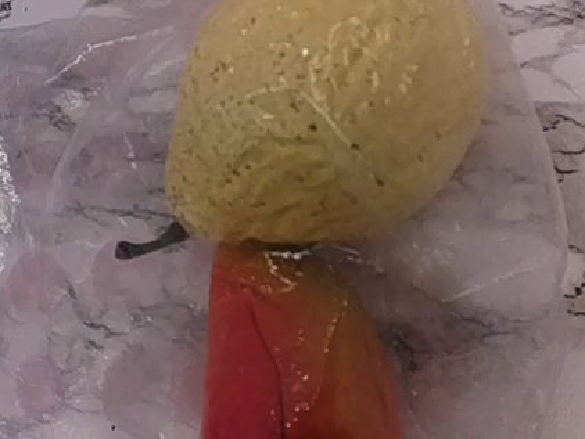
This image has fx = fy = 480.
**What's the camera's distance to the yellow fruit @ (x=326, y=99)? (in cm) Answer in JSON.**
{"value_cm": 9.6}

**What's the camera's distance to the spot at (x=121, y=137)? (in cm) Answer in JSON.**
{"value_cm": 16.7}

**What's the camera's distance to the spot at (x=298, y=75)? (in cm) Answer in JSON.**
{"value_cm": 9.6}

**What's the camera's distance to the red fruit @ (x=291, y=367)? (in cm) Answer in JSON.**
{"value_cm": 9.8}

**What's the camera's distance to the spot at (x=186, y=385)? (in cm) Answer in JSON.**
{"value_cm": 14.6}

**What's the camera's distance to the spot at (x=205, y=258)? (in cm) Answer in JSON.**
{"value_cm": 15.3}

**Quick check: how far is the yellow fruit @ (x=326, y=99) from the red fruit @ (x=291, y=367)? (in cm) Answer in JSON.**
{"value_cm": 5.7}

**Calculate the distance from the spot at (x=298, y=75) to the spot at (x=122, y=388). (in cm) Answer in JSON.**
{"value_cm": 11.8}

